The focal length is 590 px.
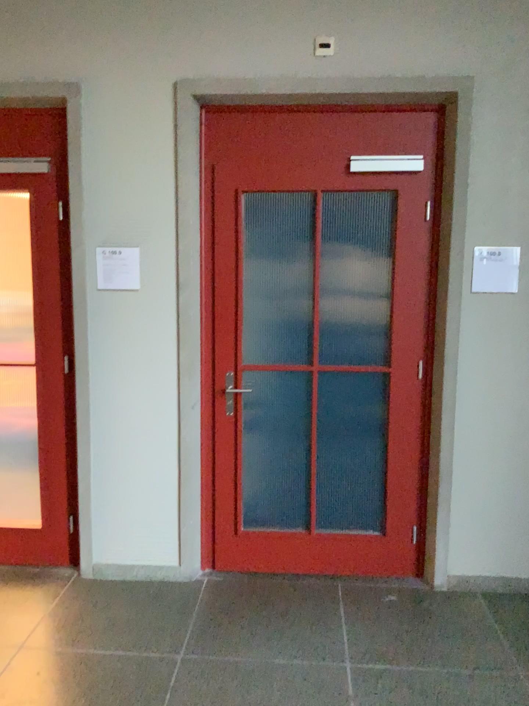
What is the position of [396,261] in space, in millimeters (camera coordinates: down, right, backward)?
(-407, 652, -2871)

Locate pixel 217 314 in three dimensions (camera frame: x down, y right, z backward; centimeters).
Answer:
(-16, -23, -295)

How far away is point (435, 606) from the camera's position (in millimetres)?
2812

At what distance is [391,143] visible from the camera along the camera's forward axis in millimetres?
2822

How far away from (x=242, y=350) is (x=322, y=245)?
707 mm

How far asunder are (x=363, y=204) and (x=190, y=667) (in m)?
2.19

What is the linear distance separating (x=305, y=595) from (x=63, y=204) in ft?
7.54

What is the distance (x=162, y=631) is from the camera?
8.55 ft

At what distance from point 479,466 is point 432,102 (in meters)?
1.77

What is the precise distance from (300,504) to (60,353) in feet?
4.84

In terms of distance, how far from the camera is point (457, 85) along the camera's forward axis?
2.70 meters

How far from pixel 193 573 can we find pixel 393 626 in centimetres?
103

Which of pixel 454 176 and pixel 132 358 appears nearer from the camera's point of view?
pixel 454 176

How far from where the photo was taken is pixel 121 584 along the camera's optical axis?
2994 millimetres

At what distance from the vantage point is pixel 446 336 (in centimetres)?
285

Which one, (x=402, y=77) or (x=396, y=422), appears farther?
(x=396, y=422)

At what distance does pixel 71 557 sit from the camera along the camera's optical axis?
314 cm

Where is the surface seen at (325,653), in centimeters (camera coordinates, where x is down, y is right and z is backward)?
(130, 26, -247)

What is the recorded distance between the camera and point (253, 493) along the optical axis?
121 inches

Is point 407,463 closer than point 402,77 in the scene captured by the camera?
No

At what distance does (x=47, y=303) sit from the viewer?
3012mm
